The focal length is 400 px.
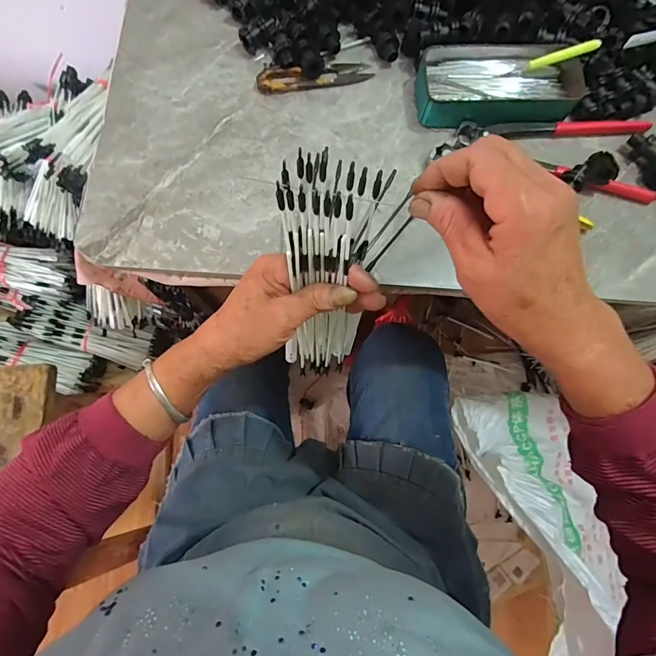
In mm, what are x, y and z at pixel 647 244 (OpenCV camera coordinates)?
(312, -81, 393)

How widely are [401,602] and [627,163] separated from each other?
460mm

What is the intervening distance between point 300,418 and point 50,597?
0.81m

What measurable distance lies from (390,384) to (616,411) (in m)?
0.32

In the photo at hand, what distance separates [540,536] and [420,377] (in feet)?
0.98

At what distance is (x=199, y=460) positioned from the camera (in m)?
0.52

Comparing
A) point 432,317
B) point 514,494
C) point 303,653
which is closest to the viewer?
point 303,653

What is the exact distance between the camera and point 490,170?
202 millimetres

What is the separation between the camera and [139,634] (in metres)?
0.21

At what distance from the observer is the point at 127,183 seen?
38.8 cm

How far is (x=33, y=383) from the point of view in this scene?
60.9cm

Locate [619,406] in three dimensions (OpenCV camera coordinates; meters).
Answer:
(0.159, 0.043, 0.220)

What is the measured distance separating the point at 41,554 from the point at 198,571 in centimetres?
10.0

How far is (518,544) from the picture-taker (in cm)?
102.7

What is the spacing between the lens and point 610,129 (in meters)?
0.41

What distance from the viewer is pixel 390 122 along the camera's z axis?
1.357ft

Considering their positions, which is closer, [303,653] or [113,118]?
[303,653]

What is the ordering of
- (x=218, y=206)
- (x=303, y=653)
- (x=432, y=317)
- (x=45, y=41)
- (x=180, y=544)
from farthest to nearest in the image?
(x=45, y=41) > (x=432, y=317) > (x=180, y=544) > (x=218, y=206) > (x=303, y=653)

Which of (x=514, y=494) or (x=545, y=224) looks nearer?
(x=545, y=224)

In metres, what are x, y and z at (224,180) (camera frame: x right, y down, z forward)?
(-0.101, -0.144, 0.392)

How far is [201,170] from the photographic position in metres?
0.39

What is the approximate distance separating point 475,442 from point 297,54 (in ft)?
2.03

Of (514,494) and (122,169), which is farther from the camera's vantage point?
(514,494)
